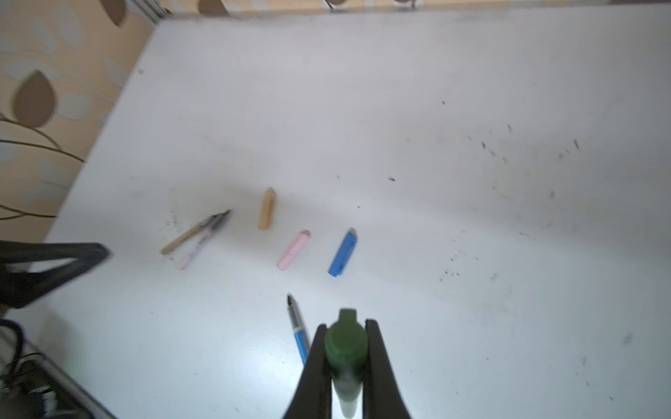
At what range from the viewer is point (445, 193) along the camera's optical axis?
0.303 meters

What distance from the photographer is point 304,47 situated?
0.440 meters

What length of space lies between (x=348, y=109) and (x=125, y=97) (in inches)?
21.95

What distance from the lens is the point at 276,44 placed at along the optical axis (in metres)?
0.462

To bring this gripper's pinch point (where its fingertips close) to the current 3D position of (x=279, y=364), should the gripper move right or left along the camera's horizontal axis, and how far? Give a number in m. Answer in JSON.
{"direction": "left", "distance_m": 0.083}

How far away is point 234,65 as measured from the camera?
1.569 feet

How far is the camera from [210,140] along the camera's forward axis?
0.440 meters

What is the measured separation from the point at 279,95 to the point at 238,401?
0.439m

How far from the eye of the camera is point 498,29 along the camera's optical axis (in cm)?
34.6

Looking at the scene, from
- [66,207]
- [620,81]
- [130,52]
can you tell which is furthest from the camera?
[130,52]

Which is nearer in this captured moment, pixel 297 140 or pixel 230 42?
pixel 297 140

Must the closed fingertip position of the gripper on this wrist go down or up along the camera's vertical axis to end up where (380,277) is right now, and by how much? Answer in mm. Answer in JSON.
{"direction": "down", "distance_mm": 37}

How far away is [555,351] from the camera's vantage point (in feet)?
0.773

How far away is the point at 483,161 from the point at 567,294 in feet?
0.527

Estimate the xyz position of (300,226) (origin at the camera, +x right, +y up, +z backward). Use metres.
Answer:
(-0.064, -0.032, -0.345)

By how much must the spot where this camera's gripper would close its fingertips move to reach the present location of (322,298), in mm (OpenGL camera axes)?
(-28, -67, -215)

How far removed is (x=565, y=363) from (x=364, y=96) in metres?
0.388

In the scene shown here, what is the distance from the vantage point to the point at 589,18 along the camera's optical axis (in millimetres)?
316

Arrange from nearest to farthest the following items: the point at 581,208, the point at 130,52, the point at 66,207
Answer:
the point at 581,208 → the point at 66,207 → the point at 130,52

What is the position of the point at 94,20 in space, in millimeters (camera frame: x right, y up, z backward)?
(-579, 395, -544)

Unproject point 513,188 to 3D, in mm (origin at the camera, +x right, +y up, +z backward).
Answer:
(204, 17, -284)

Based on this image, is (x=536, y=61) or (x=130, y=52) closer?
(x=536, y=61)

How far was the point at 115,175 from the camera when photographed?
48.6cm

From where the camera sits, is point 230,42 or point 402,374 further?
point 230,42

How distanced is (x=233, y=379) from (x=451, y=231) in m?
0.337

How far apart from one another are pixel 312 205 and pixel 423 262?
16.9 cm

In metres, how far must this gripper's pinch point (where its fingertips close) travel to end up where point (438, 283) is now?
0.219
